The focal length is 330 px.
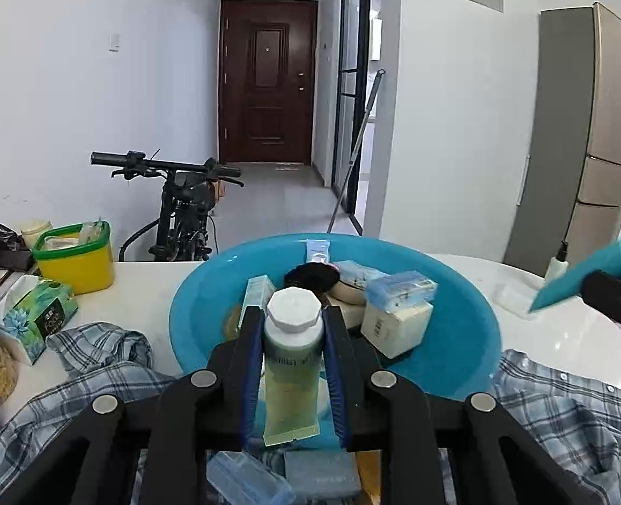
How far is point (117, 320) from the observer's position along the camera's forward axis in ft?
1.389

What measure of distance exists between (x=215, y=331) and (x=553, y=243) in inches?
76.57

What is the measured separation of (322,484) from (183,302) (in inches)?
8.81

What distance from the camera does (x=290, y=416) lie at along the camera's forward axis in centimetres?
12.8

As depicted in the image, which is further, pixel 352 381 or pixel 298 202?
pixel 298 202

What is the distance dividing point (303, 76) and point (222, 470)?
4.164 meters

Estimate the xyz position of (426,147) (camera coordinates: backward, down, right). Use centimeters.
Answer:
(-163.4, -55.1, 63.1)

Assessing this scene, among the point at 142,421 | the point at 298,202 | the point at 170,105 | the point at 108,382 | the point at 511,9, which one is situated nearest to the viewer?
the point at 142,421

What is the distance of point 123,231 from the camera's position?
1352 mm

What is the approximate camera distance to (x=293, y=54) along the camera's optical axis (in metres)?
3.513

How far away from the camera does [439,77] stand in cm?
144.5

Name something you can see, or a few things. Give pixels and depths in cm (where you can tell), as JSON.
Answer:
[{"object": "tissue pack", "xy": [36, 314], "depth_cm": 31.9}, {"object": "teal tube", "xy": [580, 279]}, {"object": "blue basin", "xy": [465, 357], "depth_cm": 31.0}, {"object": "white cap", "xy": [294, 308], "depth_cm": 10.3}, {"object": "blue plaid shirt", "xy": [577, 410]}, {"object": "yellow tub", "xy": [79, 257], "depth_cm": 42.2}]

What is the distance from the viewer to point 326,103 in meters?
3.482

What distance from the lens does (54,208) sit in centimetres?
79.3

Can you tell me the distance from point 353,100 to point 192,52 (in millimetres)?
1458

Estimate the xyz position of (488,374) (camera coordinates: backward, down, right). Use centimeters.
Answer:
(-24.5, 10.8, 15.6)

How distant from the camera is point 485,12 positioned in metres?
1.246

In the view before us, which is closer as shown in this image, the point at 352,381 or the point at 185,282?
the point at 352,381
